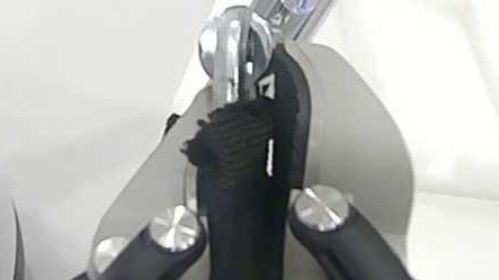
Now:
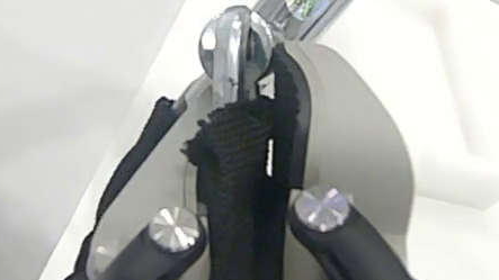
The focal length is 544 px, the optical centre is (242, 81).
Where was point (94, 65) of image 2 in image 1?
[133, 98]
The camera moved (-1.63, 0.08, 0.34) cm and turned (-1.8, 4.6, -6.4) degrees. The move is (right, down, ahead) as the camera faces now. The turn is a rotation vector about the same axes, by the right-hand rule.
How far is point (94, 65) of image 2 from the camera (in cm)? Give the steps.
Match in image 1: (133, 98)
Lens distortion: small
Corrected for the turn = (133, 98) rotated by (1.8, -4.6, 6.4) degrees = (87, 66)
Disparity in x = 87 - 94 = -7 px, too small to triangulate
Depth by eye ~ 126.9 cm
